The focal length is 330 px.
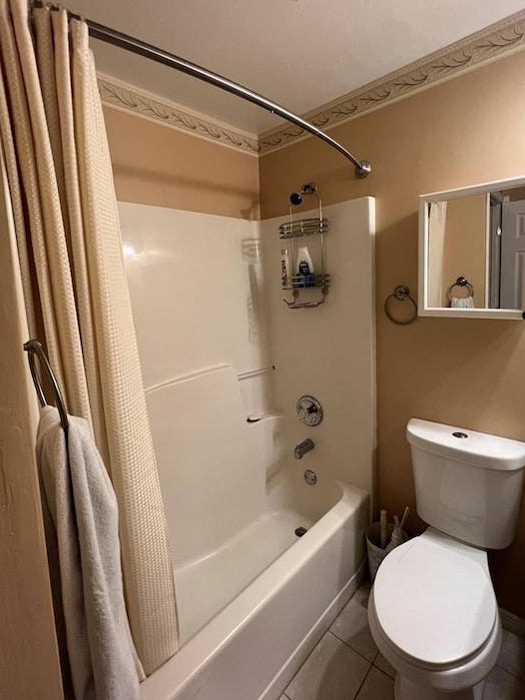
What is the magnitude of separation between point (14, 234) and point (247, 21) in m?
1.05

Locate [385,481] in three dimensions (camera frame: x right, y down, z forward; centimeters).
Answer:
(62, 65, 171)

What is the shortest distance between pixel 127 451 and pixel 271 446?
1280 mm

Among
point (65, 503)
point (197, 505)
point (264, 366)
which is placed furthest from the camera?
point (264, 366)

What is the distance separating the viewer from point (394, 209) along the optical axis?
4.64ft

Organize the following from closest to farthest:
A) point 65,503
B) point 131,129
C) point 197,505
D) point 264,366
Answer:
point 65,503 → point 131,129 → point 197,505 → point 264,366

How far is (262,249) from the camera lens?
1.92 meters

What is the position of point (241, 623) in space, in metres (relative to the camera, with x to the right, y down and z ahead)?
(-0.06, 0.83, 1.10)

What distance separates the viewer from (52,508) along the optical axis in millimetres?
589

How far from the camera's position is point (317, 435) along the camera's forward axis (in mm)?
1871

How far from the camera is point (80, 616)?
0.63 m

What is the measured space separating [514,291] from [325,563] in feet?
4.20

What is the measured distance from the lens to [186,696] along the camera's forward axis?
969mm

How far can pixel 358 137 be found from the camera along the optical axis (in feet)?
4.84

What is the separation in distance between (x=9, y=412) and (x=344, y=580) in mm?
1710

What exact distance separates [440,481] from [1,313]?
1.50 metres

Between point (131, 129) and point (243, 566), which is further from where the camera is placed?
point (243, 566)

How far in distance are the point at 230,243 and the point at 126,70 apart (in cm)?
84

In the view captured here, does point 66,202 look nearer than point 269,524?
Yes

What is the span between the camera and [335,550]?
1494mm

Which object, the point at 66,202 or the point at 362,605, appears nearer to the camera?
the point at 66,202

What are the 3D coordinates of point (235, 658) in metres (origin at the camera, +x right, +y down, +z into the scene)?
(-0.08, 0.93, 1.10)

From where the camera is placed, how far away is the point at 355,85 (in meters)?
1.39
